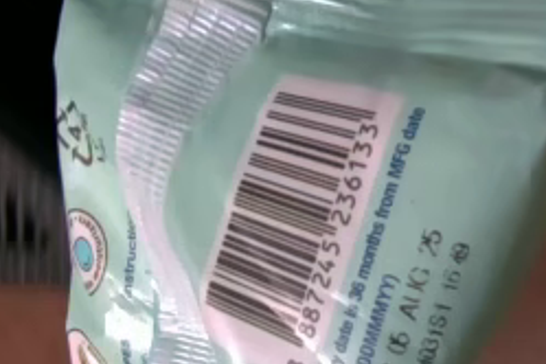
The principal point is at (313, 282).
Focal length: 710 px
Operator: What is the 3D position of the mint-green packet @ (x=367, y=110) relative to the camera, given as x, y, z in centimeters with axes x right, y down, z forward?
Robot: (0.6, -1.8, 7.3)
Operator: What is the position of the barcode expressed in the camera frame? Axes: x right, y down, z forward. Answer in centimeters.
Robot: (0.0, -1.3, 7.7)
